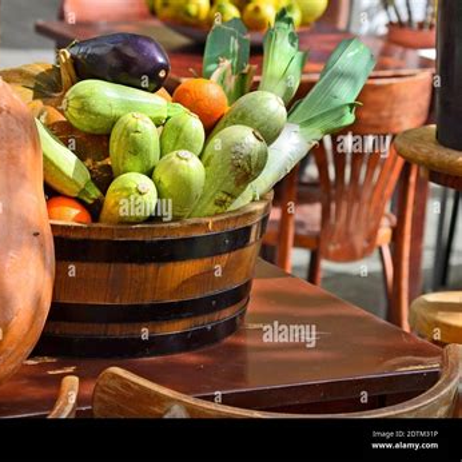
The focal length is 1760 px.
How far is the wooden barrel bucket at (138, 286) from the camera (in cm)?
201.9
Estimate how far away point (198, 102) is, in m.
2.145
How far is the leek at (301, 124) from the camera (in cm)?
221.1
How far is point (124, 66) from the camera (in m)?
2.134
